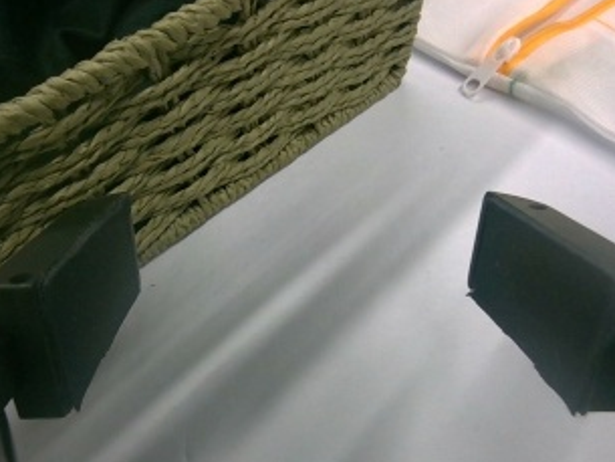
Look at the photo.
- Please compare the spot at pixel x=263, y=122 and the basket at pixel x=154, y=134 and say which is nearer to the camera.
- The basket at pixel x=154, y=134 is nearer.
- Looking at this photo, is the spot at pixel x=573, y=21 or the spot at pixel x=124, y=233 farther from where the picture was taken?
- That would be the spot at pixel x=573, y=21.
- What's the camera's distance to the spot at pixel x=448, y=17? Roughly is fine.
- About 22 centimetres.
- Tell me the distance from the viewpoint to the spot at pixel x=285, y=95. Roughly is fine.
- Somewhere near 14 centimetres.
